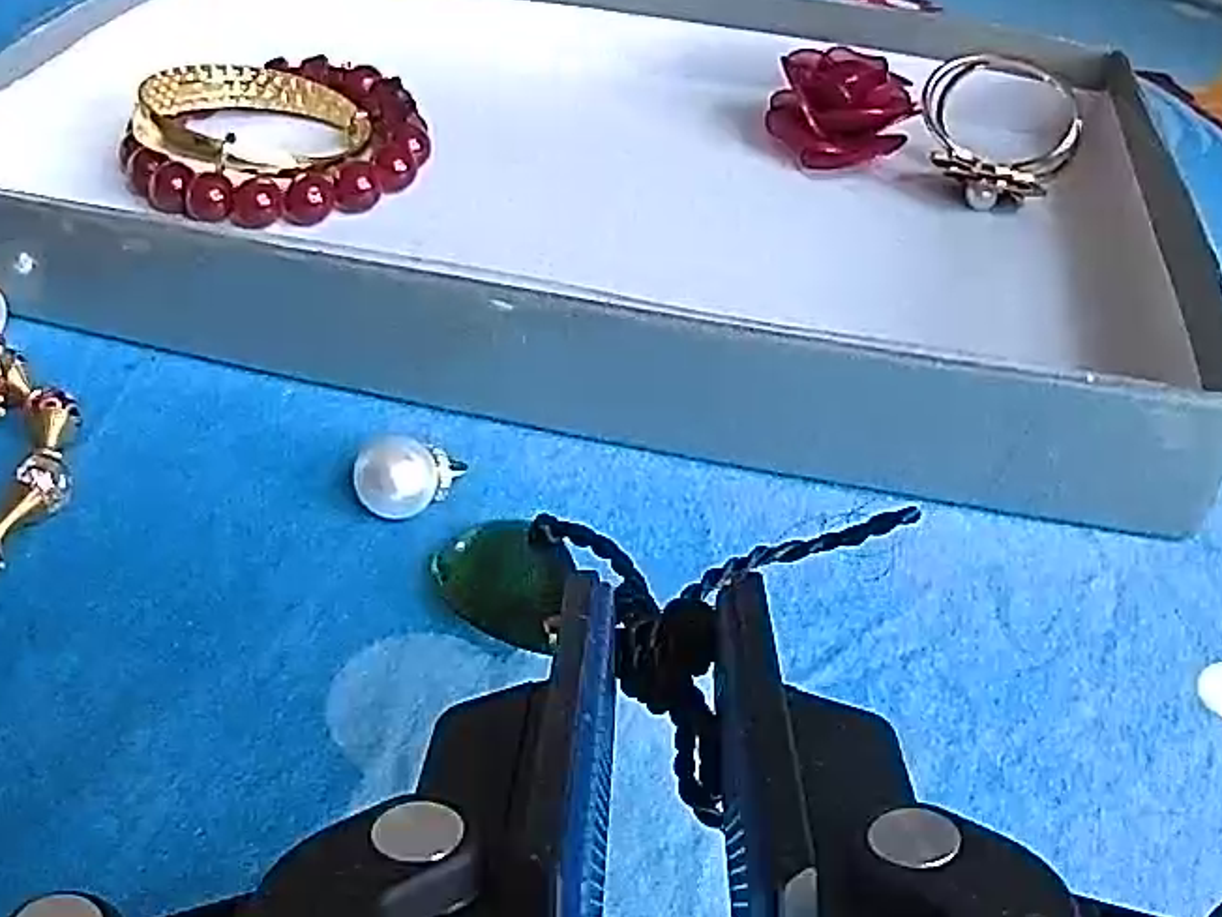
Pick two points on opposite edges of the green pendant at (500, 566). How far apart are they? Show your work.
Physical size ≈ 1.8 cm
Opposite edges: (485, 632), (511, 519)
Apparent size = √((511 − 485)² + (632 − 519)²) = 116 px
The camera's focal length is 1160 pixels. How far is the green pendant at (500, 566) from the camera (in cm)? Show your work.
Distance = focal length × physical size / apparent size = 1160 × 1.8 / 116 = 18.0 cm
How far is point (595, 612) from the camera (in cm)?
10.9
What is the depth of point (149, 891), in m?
0.127
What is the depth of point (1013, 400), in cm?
18.2
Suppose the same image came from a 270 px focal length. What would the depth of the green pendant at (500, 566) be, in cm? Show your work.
Distance = focal length × physical size / apparent size = 270 × 1.8 / 116 = 4.2 cm
